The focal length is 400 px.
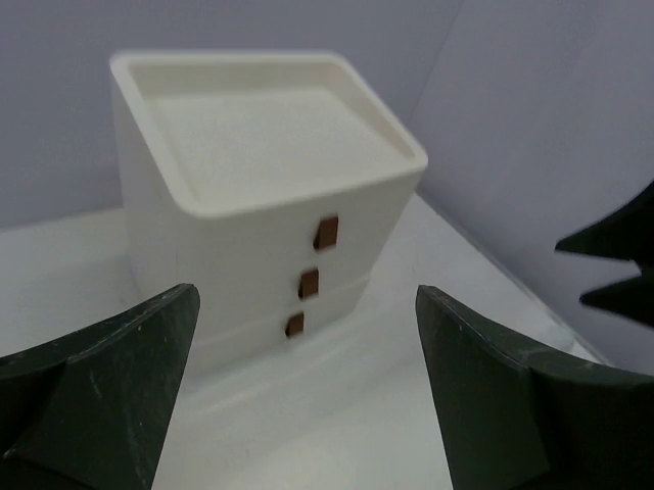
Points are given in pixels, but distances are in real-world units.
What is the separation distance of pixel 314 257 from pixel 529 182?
1.663ft

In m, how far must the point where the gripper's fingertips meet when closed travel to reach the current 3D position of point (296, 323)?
0.346

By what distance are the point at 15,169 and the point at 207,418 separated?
1.245 feet

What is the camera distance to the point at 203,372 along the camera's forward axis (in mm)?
462

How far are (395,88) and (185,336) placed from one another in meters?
0.769

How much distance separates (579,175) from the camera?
0.648 meters

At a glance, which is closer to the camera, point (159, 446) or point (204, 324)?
point (159, 446)

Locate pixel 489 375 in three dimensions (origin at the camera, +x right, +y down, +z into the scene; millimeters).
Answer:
(36, 27, 84)

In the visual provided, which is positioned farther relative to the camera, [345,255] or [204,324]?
[345,255]

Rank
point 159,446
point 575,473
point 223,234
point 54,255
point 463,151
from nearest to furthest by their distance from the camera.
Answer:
point 575,473
point 159,446
point 223,234
point 54,255
point 463,151

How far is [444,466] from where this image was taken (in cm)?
45.6

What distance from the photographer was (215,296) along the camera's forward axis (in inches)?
14.18

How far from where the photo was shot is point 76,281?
0.500m

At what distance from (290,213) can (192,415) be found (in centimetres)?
25.2

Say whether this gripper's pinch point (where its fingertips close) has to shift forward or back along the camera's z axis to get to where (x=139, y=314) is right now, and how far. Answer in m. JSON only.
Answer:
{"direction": "back", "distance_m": 0.040}

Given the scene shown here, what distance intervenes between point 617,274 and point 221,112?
25.65 inches

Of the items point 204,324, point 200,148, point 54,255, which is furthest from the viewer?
point 54,255

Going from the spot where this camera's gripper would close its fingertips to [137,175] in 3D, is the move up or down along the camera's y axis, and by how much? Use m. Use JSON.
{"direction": "up", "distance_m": 0.083}

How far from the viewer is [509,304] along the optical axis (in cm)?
66.8

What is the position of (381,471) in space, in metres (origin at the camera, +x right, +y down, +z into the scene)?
(0.068, 0.243, 0.436)

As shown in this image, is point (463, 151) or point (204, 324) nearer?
point (204, 324)

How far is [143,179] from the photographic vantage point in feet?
1.125

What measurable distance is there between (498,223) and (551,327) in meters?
0.223

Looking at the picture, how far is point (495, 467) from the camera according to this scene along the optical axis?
0.082 m

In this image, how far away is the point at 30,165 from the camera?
0.492 m

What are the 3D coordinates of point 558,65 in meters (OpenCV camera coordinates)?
(0.381, -0.292, 0.632)

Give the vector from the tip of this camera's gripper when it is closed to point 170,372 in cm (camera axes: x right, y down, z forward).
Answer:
(-4.1, 2.1, -2.6)
